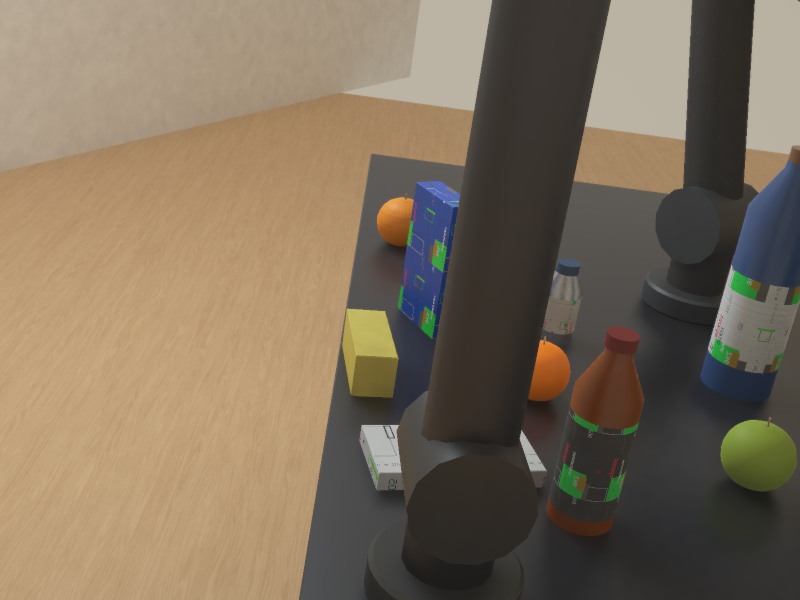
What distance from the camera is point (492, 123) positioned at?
68.2cm

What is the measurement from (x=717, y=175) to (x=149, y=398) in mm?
1491

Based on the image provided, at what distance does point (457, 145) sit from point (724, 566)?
4.149 metres

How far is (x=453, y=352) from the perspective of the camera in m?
0.749

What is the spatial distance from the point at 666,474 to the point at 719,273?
48.7cm

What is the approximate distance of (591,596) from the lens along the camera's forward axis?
89.1cm

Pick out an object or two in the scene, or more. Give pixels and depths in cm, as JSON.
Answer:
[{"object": "block", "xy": [369, 354], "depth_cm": 114.4}, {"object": "bottle", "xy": [598, 439], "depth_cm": 93.2}]

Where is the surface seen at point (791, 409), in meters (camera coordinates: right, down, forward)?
(0.484, 0.135, 1.276)

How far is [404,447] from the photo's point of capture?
2.693 feet

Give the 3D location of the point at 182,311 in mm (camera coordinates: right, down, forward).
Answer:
(-609, 32, 2892)

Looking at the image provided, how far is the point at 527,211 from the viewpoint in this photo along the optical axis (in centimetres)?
69.4

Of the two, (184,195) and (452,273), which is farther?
(184,195)

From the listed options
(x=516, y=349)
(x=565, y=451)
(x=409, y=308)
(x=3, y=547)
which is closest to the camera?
(x=516, y=349)

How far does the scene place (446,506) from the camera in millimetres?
767

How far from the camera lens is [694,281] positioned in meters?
1.492

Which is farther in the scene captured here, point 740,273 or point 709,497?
point 740,273

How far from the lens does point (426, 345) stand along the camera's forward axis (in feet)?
4.277

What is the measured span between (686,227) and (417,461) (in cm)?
81.8
